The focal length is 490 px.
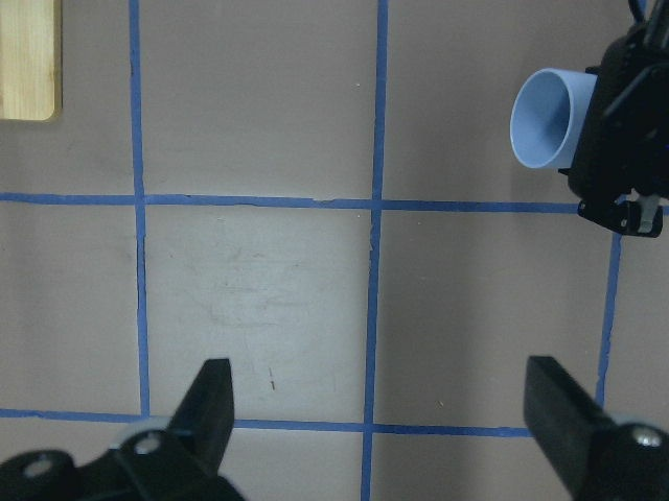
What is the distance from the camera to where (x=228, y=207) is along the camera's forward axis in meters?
0.491

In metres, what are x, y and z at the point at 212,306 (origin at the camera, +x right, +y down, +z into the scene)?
(-0.135, 0.060, 0.507)

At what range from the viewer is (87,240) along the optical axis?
50.0 cm

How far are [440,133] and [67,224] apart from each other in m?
0.387

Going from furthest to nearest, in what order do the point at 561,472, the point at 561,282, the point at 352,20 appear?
the point at 561,282 > the point at 352,20 > the point at 561,472

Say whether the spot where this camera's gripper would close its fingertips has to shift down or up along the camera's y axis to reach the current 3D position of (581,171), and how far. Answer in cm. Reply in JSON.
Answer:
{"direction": "up", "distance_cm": 8.9}

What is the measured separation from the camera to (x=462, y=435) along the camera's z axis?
0.520 metres

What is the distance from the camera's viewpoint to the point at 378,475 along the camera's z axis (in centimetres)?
52.9

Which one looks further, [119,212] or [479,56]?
[119,212]

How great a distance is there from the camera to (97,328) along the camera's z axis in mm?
513

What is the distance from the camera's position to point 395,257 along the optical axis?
49.3cm

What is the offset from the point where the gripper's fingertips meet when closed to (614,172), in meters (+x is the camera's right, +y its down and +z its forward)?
(0.160, -0.087, 0.149)

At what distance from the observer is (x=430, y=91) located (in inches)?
18.46

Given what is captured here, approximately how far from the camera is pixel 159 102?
18.80 inches

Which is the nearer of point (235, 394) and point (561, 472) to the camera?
point (561, 472)

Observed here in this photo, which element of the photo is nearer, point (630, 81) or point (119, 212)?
point (630, 81)

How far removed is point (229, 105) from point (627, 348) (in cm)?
47.1

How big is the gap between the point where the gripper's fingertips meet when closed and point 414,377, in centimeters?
37.1

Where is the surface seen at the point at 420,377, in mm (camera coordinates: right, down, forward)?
(81, 135, 511)

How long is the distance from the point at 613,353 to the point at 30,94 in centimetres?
63.8

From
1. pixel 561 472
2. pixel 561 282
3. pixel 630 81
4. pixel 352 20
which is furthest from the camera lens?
pixel 561 282

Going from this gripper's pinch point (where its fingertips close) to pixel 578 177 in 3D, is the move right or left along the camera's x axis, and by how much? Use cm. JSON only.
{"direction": "right", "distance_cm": 14.3}

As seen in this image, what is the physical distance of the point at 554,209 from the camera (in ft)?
1.582

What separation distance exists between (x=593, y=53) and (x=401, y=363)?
1.163 ft

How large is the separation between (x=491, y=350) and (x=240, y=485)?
1.015ft

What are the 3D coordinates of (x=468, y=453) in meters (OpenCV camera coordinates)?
(0.135, 0.219, 0.523)

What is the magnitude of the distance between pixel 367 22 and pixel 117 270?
1.151ft
